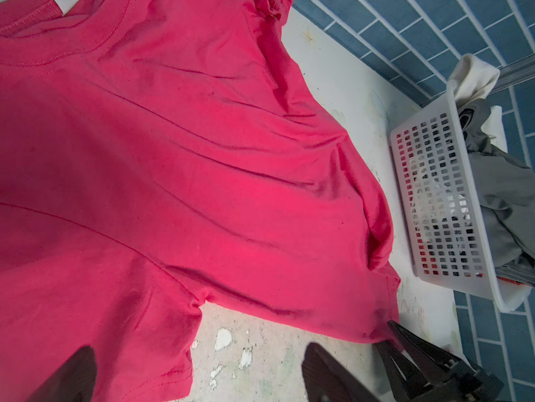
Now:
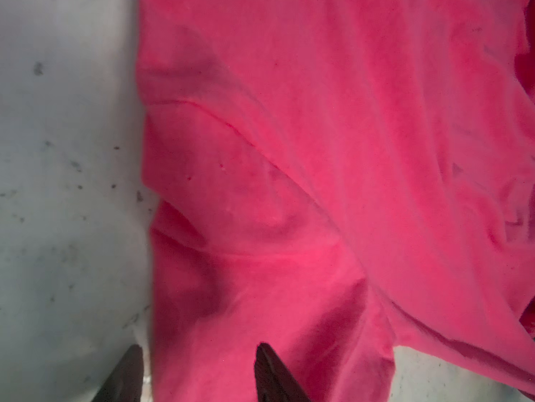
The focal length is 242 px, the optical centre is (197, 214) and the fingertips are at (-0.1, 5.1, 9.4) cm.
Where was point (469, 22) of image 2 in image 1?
[206, 91]
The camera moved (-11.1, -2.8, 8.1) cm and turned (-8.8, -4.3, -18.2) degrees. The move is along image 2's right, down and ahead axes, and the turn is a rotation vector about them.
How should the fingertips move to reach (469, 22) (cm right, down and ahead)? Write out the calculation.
Same point in image 1: (206, 91)
Lens distortion: small
Without the rotation = (206, 91) rotated by (8.8, 4.3, 18.2) degrees = (274, 52)
Parallax in x = 274 − 469 = -195 px
Pixels from centre = 274 − 197 = 77 px
Depth = (focal length × move right − pixels from centre × move ahead) / parallax = (242 × (-11.1) − 77 × 8.1) / (-195) = (-2686.2 − 623.7) / (-195) = -3309.9 / (-195) = 17.0 cm
Right of the camera ≈ 19.0 cm
Down from the camera ≈ -12.5 cm
Offset = (right, down, depth) − fingertips = (19.0, -12.5, 17.0) − (-0.1, 5.1, 9.4) = (19.1, -17.6, 7.6) cm
If I closed now, would that point be between the fingertips? no
